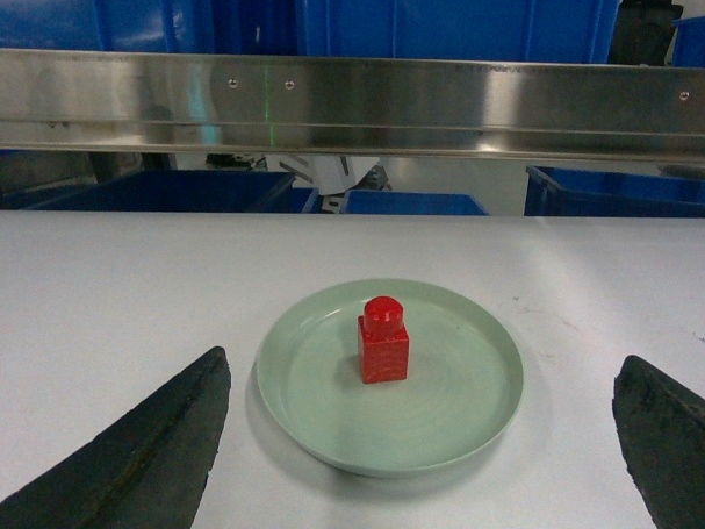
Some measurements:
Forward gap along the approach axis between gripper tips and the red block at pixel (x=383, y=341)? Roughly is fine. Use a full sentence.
Along the gripper's pointing direction, the red block at pixel (x=383, y=341) lies ahead of the fingertips by 6 inches.

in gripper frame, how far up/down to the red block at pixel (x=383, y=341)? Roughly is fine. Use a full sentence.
The up/down offset of the red block at pixel (x=383, y=341) from the tool axis, in gripper coordinates, is 5 inches down.

